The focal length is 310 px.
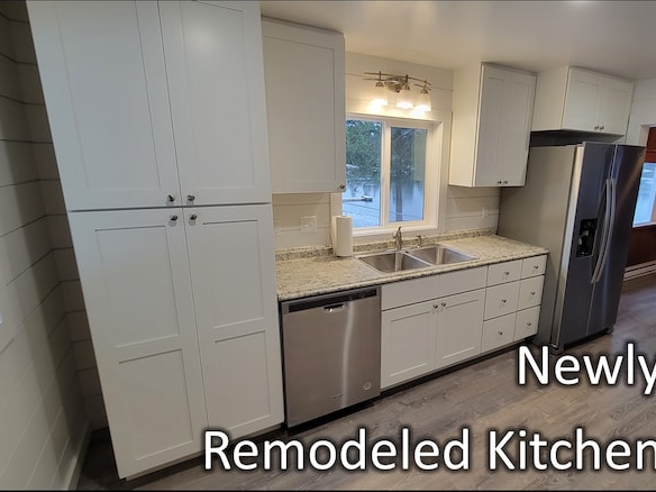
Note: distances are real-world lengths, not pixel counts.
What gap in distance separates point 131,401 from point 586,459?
2.13m

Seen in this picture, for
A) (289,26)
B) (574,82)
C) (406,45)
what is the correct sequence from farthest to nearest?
(574,82), (406,45), (289,26)

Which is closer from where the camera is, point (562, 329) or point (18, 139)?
point (18, 139)

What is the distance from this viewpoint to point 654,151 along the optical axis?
3.71 metres

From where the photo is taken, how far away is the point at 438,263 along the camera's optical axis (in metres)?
2.48

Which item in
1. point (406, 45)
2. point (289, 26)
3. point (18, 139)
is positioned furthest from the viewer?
point (406, 45)

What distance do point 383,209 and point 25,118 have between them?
2094mm

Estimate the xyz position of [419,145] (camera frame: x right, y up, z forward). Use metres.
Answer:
(0.75, 0.82, 2.56)

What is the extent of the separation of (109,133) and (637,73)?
3539 mm

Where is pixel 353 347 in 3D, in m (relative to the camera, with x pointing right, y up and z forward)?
(0.14, -0.57, 1.76)

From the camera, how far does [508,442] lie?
1.64 m

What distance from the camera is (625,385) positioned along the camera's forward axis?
2.06 meters

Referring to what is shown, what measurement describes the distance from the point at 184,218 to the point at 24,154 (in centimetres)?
75

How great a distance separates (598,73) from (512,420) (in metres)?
2.58

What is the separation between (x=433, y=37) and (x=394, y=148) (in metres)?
0.78

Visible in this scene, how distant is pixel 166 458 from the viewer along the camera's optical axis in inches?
56.9

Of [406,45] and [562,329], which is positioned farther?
[562,329]

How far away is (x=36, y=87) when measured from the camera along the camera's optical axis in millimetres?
1352

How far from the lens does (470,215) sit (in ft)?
9.04

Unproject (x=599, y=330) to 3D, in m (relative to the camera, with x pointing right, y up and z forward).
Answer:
(2.28, -0.71, 2.64)

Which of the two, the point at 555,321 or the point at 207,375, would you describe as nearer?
the point at 207,375

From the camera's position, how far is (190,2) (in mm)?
1155

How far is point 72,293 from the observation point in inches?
61.2
